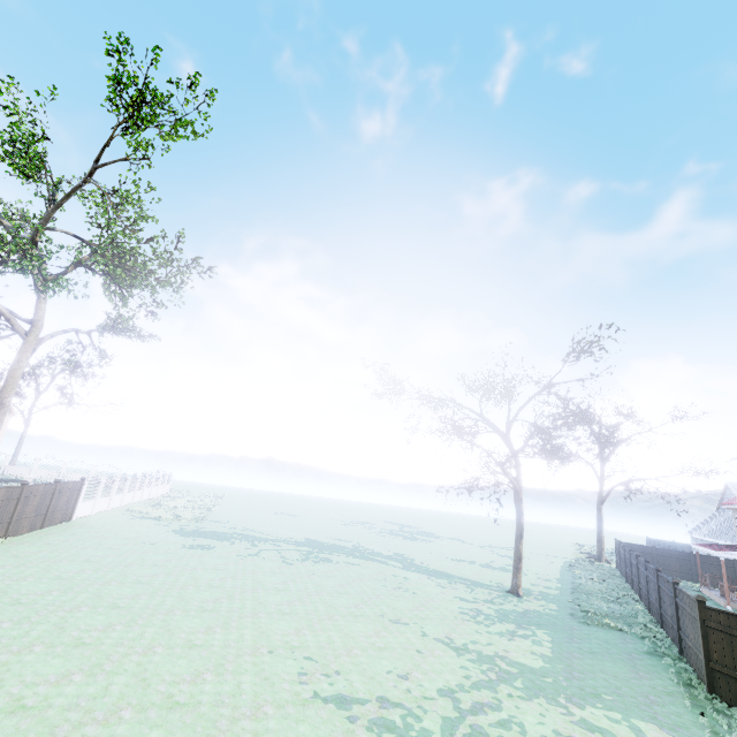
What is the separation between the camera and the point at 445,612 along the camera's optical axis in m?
14.8

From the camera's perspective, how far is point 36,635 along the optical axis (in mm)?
8992

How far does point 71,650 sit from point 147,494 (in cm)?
3630

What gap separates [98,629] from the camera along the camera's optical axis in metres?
9.68

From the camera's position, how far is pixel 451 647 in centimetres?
1143

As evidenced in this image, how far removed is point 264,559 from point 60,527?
1172 centimetres

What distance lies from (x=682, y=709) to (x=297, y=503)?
56.2 metres

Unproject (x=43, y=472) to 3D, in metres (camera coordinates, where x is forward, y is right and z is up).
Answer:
(46.22, -40.80, -13.07)

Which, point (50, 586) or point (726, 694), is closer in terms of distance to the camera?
point (726, 694)

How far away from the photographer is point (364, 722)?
24.1 ft

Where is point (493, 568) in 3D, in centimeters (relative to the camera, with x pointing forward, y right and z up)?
(2666, 904, -1445)

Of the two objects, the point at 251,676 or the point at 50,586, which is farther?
the point at 50,586

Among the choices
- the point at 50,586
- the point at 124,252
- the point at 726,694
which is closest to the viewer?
the point at 726,694

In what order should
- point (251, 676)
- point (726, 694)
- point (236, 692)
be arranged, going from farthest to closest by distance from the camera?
point (726, 694)
point (251, 676)
point (236, 692)

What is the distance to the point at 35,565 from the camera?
13.9m

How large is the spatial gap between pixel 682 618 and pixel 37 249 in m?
48.6

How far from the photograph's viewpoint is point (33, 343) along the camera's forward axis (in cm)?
2903

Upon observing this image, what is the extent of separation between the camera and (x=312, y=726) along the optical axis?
23.1 feet

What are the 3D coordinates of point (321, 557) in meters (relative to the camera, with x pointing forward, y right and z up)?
(21.59, -2.73, -11.10)

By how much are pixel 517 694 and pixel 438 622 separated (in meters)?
4.66

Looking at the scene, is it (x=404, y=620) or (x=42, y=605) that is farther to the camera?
(x=404, y=620)

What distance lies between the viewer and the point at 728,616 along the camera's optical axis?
1024cm

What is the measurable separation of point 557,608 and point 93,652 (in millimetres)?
18696
